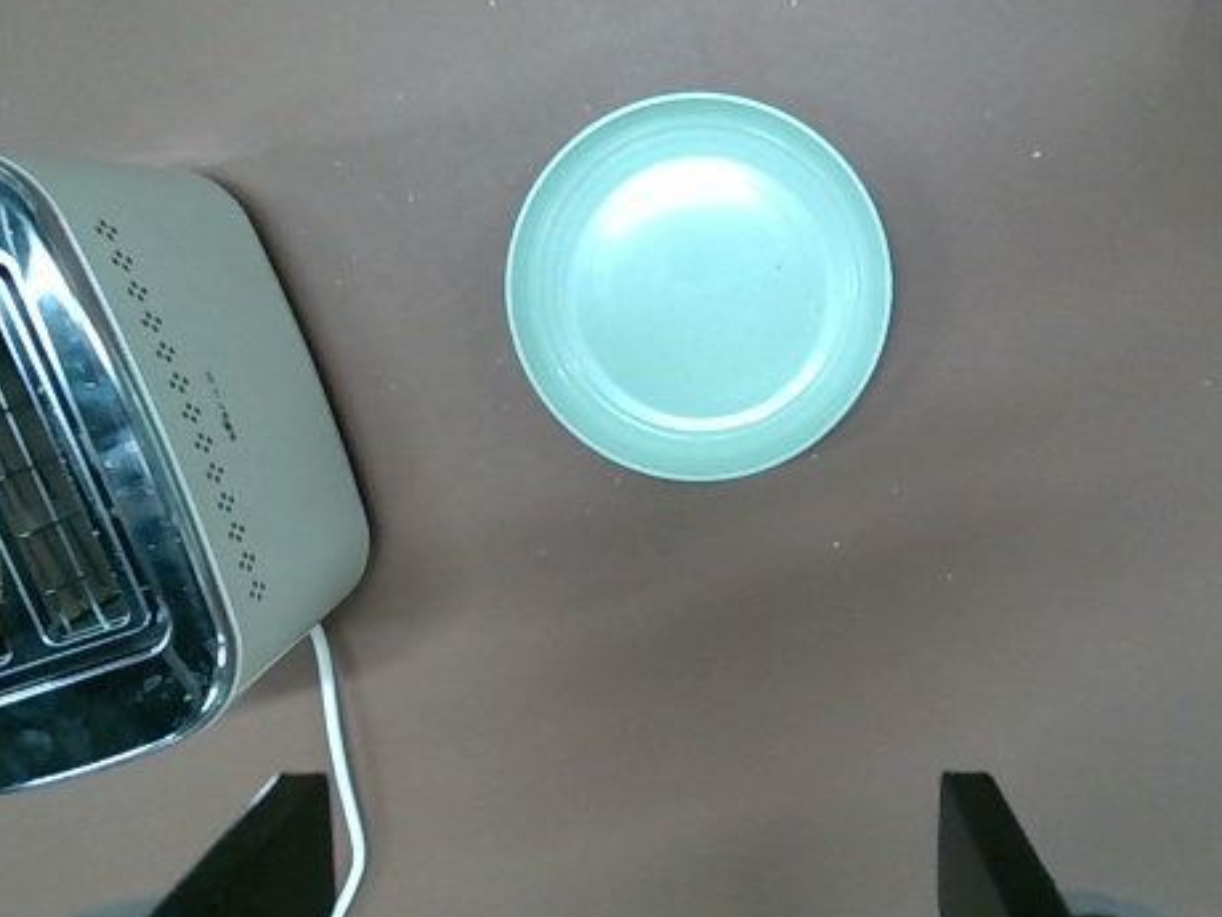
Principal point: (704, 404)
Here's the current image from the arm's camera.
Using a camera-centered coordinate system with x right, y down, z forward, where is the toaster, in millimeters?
(-233, -30, 380)
